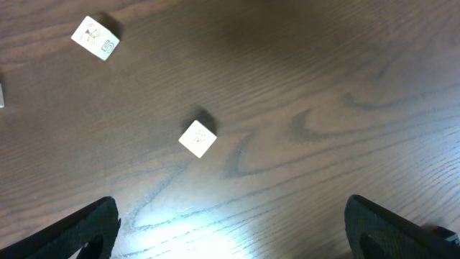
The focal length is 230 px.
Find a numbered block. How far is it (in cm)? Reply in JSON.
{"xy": [91, 36], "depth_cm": 24.7}
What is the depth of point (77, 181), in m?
0.274
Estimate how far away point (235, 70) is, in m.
0.287
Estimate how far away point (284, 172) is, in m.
0.290
